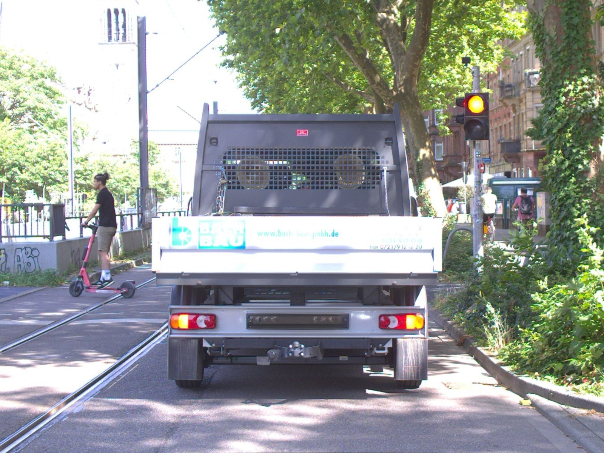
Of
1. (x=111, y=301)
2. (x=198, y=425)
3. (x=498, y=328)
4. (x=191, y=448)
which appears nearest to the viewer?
(x=191, y=448)

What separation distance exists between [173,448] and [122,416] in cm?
122

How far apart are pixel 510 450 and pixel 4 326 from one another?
31.4 ft

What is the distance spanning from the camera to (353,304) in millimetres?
11168

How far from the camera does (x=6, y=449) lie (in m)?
8.07

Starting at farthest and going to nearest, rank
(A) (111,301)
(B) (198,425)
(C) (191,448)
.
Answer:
(A) (111,301) > (B) (198,425) > (C) (191,448)

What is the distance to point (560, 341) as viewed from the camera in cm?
1045

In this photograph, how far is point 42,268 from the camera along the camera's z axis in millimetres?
24442

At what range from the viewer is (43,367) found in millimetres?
11852

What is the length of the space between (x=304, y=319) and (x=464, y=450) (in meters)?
2.11

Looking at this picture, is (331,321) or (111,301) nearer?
(331,321)

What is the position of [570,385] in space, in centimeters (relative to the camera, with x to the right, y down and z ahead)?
(207, 121, 993)

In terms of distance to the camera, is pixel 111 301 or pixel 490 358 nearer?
pixel 490 358

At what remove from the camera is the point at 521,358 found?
10994 millimetres

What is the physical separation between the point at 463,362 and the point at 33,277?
12773 millimetres

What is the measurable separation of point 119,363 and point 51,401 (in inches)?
91.6

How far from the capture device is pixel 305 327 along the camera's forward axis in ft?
31.7

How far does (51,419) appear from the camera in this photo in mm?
9103

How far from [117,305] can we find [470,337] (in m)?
7.20

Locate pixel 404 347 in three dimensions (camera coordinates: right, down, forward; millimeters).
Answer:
(778, 912, 9800)

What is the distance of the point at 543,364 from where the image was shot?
10.6 meters

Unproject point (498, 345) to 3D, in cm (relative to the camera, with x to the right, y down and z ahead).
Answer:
(189, 114, 1247)
